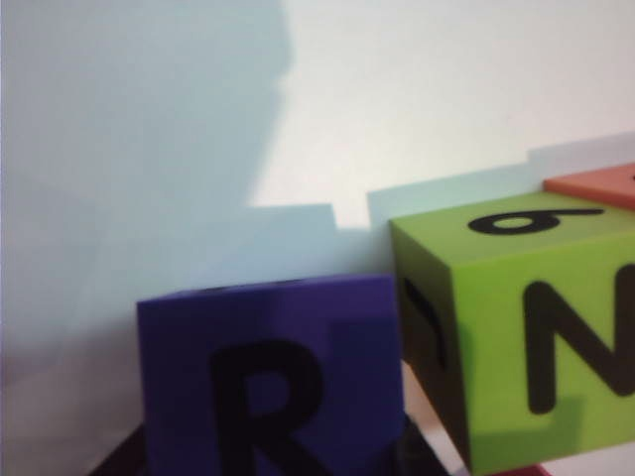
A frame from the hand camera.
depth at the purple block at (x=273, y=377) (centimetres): 8.5
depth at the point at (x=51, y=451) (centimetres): 14.3
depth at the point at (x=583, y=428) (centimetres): 10.0
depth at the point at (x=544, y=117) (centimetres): 13.4
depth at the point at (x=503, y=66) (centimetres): 13.0
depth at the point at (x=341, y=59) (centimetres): 12.5
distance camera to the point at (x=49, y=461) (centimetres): 14.4
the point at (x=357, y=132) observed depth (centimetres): 13.0
